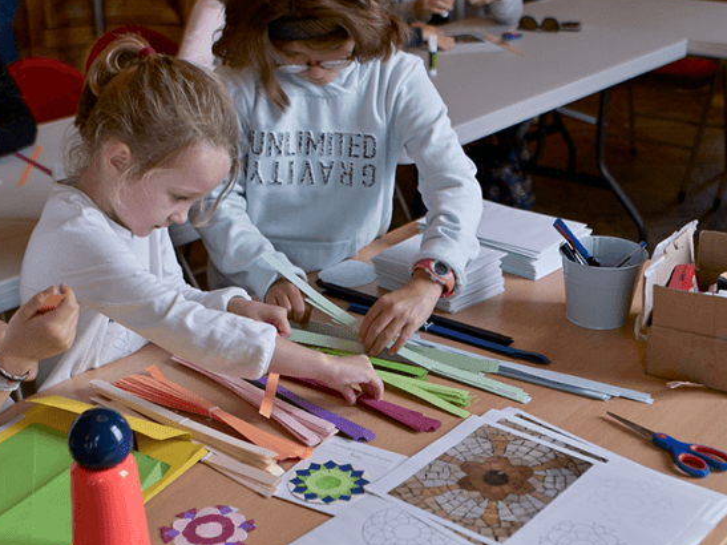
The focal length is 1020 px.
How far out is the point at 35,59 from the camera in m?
2.81

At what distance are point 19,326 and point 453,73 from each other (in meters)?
2.08

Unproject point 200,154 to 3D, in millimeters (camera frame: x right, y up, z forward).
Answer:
(-217, 156, 1348)

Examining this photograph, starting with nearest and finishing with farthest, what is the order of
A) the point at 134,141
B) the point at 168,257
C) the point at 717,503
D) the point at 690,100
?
the point at 717,503 → the point at 134,141 → the point at 168,257 → the point at 690,100

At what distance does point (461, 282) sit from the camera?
157 centimetres

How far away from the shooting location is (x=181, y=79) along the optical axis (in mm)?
1354

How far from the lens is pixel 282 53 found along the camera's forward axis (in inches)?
67.0

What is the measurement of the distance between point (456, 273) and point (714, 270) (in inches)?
15.0

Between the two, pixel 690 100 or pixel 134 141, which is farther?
pixel 690 100

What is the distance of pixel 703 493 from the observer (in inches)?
44.1

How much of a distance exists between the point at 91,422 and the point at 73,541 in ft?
0.49

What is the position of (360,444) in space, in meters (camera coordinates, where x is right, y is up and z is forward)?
(0.00, -0.21, 1.22)

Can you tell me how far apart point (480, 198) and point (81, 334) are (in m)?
0.71

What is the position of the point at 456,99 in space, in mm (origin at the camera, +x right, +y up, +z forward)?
(238, 447, 2677)

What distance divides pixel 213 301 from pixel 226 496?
1.44 ft

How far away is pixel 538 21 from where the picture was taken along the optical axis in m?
3.64

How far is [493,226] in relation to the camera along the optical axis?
5.90 feet

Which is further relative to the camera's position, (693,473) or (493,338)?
(493,338)

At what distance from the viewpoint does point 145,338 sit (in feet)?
4.77

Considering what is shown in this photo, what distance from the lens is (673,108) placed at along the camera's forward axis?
5.42m

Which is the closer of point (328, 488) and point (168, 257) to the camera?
point (328, 488)

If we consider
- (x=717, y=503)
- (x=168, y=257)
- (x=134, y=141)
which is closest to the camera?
(x=717, y=503)

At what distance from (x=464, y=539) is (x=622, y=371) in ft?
1.49
